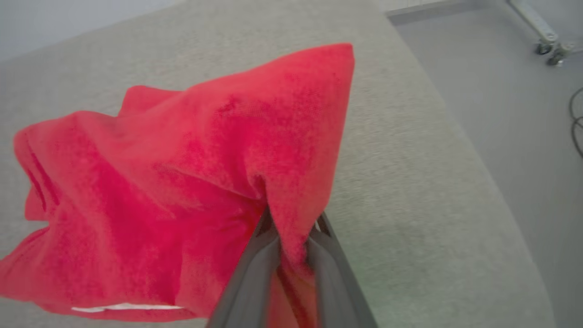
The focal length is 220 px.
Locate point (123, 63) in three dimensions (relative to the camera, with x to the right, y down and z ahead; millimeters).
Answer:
(-182, -108, 237)

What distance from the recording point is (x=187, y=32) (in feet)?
0.852

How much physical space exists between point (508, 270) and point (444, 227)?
0.049 m

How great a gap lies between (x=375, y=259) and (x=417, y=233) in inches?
1.49

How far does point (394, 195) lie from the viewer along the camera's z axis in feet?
0.573

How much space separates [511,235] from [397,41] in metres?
0.214

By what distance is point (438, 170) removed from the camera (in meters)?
0.181

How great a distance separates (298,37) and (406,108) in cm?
14.2

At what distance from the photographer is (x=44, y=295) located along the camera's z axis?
0.135 metres

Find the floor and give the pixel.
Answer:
[524, 137]

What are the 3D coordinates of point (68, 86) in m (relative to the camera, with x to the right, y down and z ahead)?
(-0.233, -0.080, 0.224)

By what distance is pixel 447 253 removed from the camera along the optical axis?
0.157m

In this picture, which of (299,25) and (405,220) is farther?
(299,25)

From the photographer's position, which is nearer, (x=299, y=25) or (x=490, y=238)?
(x=490, y=238)

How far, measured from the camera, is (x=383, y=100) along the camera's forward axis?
212mm

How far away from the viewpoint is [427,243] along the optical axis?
0.160 meters

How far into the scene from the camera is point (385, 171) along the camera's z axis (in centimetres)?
18.2
